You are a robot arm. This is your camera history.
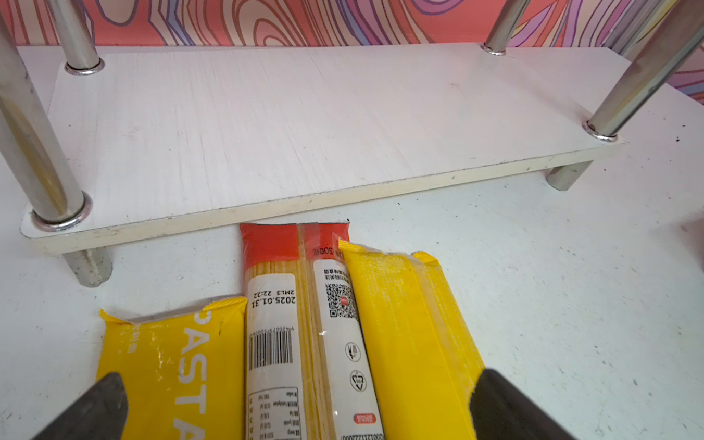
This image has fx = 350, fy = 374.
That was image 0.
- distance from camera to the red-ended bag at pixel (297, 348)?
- 0.209 m.
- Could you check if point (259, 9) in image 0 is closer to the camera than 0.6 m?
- Yes.
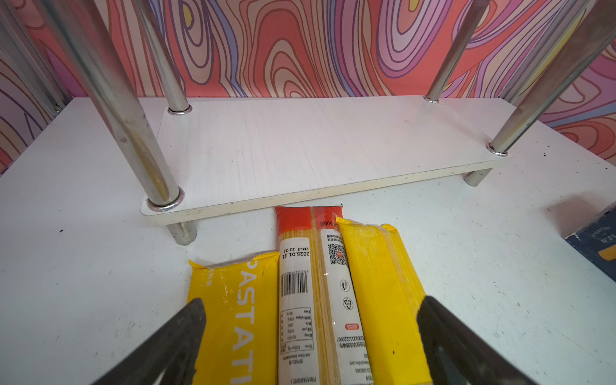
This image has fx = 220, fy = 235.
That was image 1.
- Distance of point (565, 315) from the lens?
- 0.245 m.
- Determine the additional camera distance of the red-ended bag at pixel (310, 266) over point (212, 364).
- 0.056 m.
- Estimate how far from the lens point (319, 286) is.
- 0.207 m.
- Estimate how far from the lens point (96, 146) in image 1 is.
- 0.336 m.
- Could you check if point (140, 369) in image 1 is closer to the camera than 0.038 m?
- No.
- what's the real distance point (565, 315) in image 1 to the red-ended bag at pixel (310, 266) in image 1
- 0.298 m.
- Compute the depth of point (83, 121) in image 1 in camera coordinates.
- 0.372 m.
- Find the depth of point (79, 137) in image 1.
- 0.344 m.
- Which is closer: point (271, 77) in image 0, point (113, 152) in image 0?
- Point (113, 152) in image 0.
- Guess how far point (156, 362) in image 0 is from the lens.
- 0.185 m.
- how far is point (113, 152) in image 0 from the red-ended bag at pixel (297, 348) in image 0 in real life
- 0.174 m.
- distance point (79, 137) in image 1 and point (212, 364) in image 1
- 0.401 m.
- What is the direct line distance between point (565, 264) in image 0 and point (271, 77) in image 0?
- 0.311 m.
